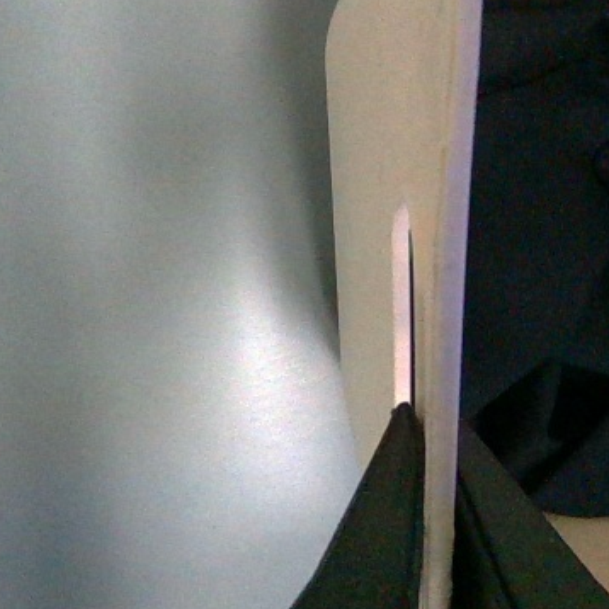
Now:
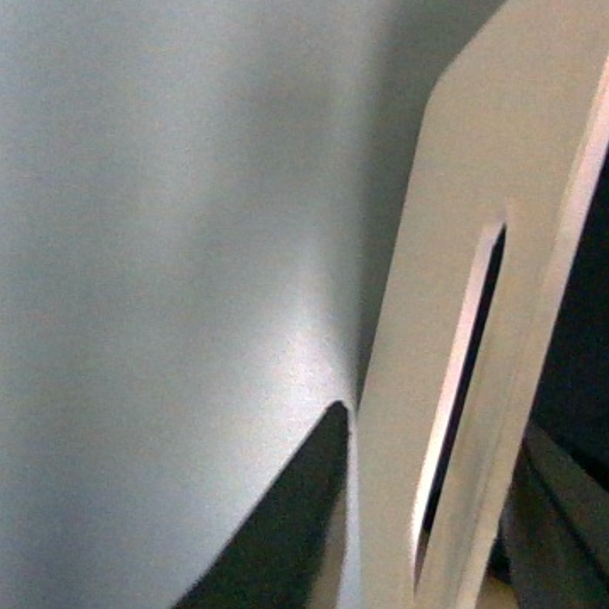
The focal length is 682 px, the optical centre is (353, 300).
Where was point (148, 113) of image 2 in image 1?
[18, 130]
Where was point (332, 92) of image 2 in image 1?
[182, 74]
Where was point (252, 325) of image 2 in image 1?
[164, 301]
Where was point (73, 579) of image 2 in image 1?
[60, 572]
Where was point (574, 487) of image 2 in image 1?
on the gripper
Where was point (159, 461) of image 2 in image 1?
[111, 446]
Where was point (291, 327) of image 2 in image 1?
[200, 294]
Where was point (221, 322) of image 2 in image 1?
[135, 305]
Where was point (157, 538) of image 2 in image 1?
[127, 516]
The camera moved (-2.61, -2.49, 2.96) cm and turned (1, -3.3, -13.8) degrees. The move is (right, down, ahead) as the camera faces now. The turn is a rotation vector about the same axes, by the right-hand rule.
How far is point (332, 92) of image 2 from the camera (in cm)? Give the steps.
In image 1: (182, 74)
Lens distortion: small
With the camera's turn undone = (182, 74) rotated by (-1, 3.3, 13.8) degrees = (280, 60)
Parallax in x = 280 - 332 = -52 px
Pixels from centre = 280 - 353 = -73 px
Depth = (focal length * move right - pixels from centre * move ahead) / parallax = (682 * (-2.61) - (-73) * 2.96) / (-52) = (-1780.02 - (-216.08)) / (-52) = -1563.94 / (-52) = 30.1 cm
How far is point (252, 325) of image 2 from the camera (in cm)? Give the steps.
In image 1: (164, 301)
Lens distortion: small
With the camera's turn undone = (164, 301) rotated by (-1, 3.3, 13.8) degrees = (209, 273)
Parallax in y = 273 - 325 = -52 px
Pixels from centre = 273 - 300 = -27 px
Depth = (focal length * move down - pixels from centre * move ahead) / parallax = (682 * (-2.49) - (-27) * 2.96) / (-52) = (-1698.18 - (-79.92)) / (-52) = -1618.26 / (-52) = 31.1 cm
